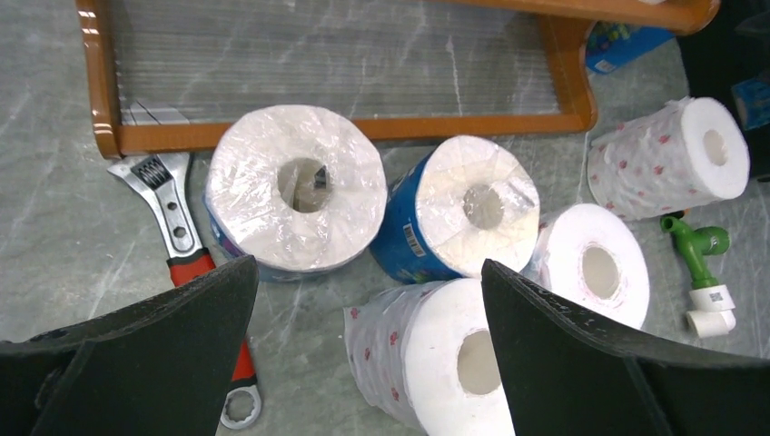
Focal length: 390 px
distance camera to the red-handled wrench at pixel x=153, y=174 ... 11 inches
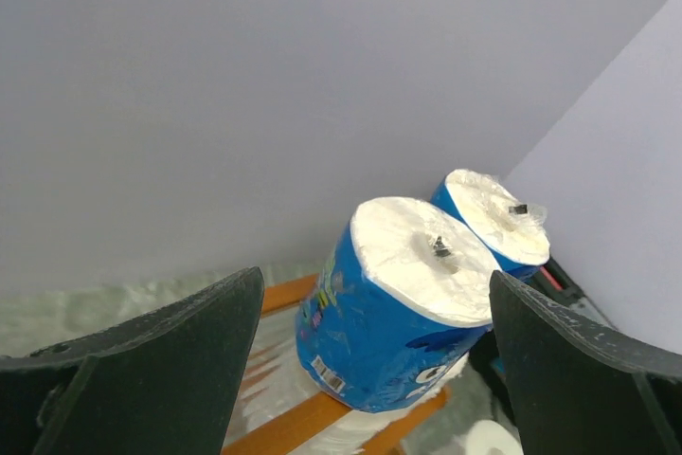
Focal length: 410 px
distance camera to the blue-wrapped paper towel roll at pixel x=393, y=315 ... 8 inches
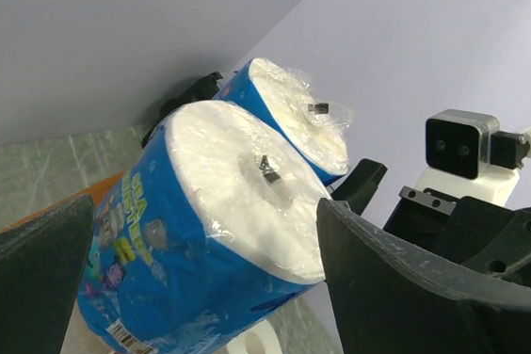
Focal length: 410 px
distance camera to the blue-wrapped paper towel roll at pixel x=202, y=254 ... 6 inches
